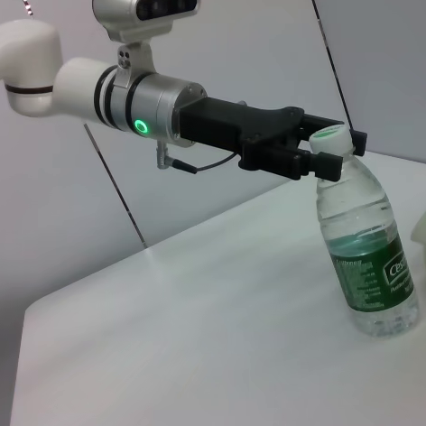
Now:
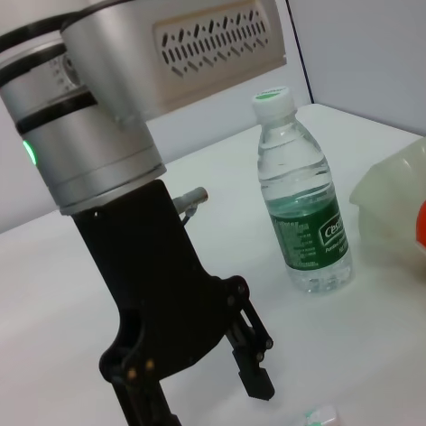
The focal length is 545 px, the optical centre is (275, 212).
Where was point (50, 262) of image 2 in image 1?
[107, 316]
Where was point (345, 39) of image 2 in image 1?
[389, 85]
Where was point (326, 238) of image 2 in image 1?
[391, 277]
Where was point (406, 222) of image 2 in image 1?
out of view
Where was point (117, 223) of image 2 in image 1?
moved
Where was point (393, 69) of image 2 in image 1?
out of view
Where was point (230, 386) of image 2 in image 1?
out of view
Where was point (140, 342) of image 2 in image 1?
moved
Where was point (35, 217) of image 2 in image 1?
[91, 275]
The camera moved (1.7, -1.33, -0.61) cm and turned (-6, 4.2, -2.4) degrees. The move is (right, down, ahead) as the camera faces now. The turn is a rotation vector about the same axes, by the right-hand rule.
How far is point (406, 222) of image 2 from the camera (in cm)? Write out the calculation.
Same point in image 1: out of view, so can't triangulate
Estimated depth ≈ 51.6 cm
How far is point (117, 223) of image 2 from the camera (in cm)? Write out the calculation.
Same point in image 1: it moved, so can't triangulate
Estimated depth ≈ 25.9 cm
